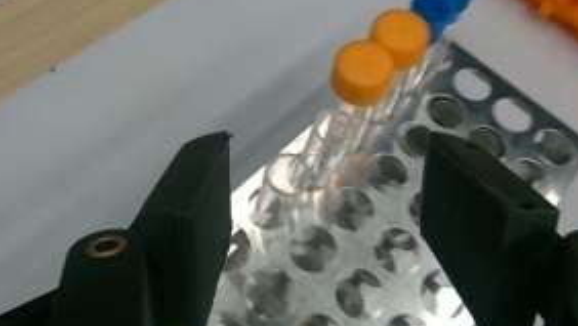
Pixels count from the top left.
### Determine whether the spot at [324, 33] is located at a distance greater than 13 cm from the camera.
yes

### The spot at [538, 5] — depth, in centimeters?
35.2 cm.

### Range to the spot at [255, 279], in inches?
It's 6.6 in away.

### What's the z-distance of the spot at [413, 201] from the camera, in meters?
The depth is 0.188 m.

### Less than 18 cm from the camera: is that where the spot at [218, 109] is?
no

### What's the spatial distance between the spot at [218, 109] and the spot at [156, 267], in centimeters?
Around 21.4 cm, point to point.

